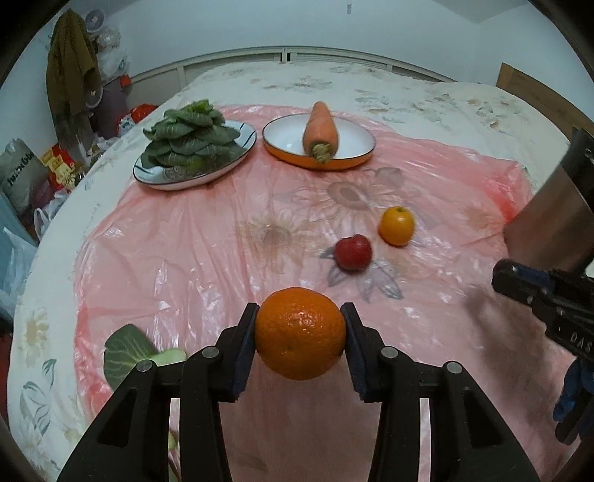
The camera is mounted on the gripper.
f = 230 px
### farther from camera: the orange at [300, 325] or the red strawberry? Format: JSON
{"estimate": "red strawberry"}

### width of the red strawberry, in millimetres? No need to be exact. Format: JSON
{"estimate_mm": 32}

